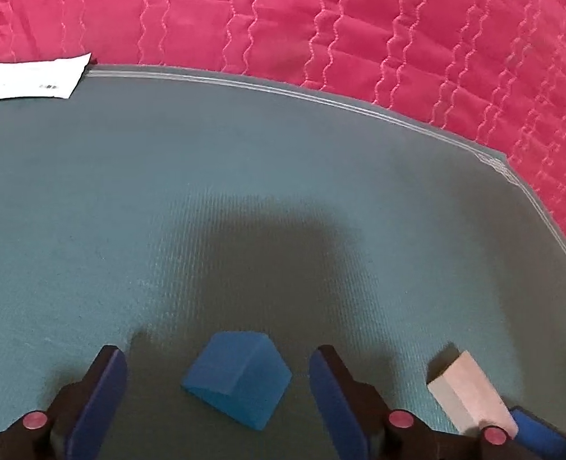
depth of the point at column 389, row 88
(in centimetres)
Somewhere near 42.4 centimetres.
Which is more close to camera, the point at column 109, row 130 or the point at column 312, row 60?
The point at column 109, row 130 is the nearer one.
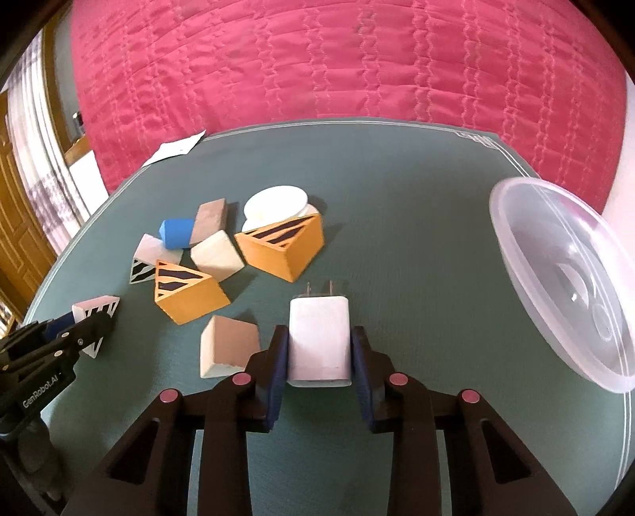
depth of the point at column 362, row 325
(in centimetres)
Somewhere near 13.5 centimetres.
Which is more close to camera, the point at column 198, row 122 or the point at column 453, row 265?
The point at column 453, row 265 is the nearer one.
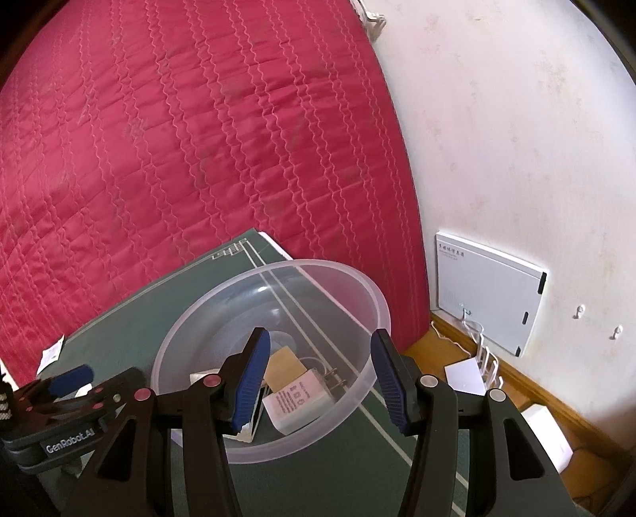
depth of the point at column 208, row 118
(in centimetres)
Somewhere near 42.6 centimetres.
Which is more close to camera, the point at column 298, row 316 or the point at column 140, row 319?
The point at column 298, row 316 is the nearer one.
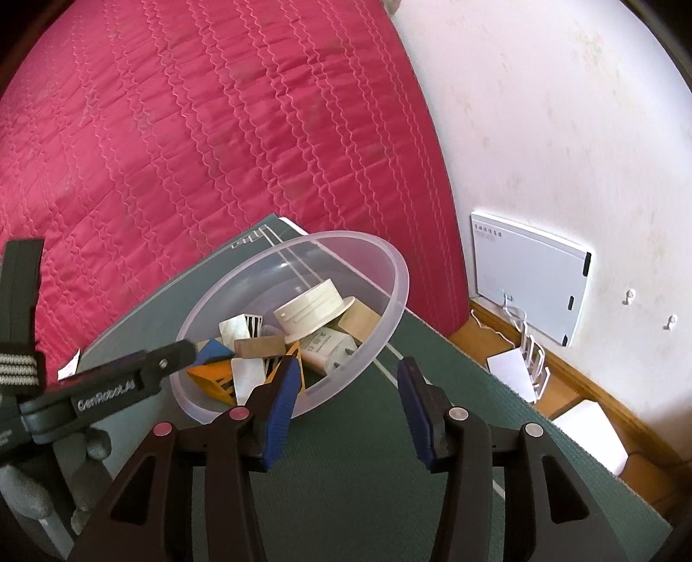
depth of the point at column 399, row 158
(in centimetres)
Somewhere near 62.2 centimetres.
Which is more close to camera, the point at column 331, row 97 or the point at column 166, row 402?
The point at column 166, row 402 is the nearer one.
